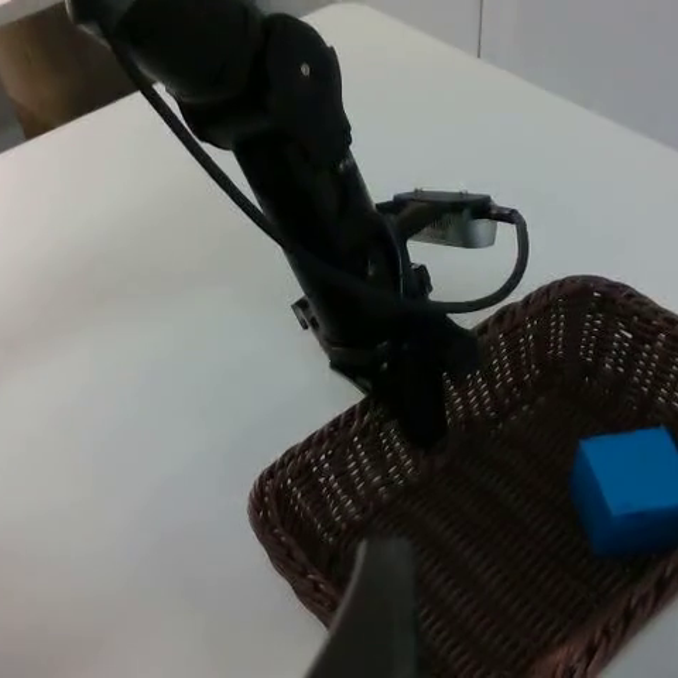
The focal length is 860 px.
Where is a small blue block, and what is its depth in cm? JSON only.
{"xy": [639, 500], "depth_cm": 46.6}
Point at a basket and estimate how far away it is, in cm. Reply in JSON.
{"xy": [585, 359], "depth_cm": 59.6}
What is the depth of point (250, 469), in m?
0.57
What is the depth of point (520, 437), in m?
0.57
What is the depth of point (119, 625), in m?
0.50
